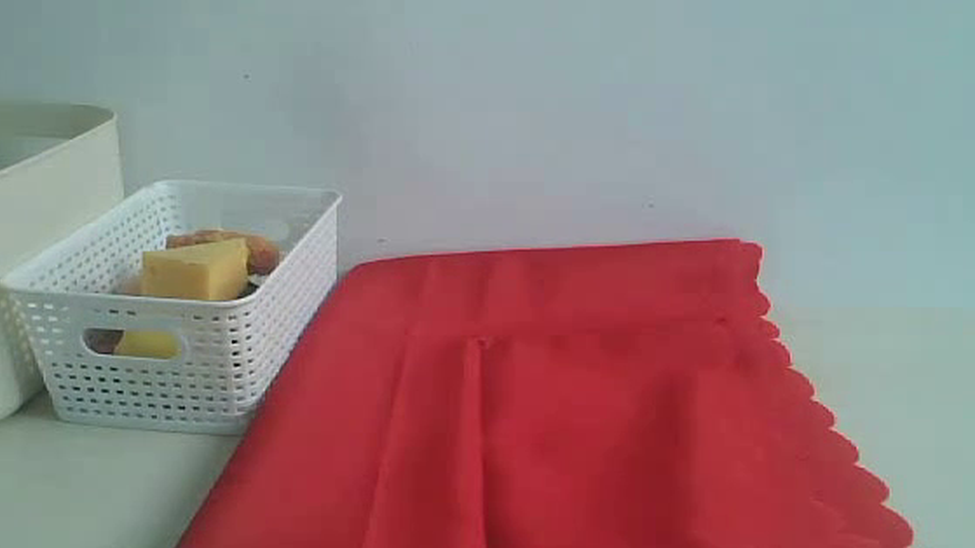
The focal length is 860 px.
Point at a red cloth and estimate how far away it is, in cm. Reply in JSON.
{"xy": [593, 421], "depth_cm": 51.3}
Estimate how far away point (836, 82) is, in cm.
59.5
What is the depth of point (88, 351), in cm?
49.1
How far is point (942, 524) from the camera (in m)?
0.45
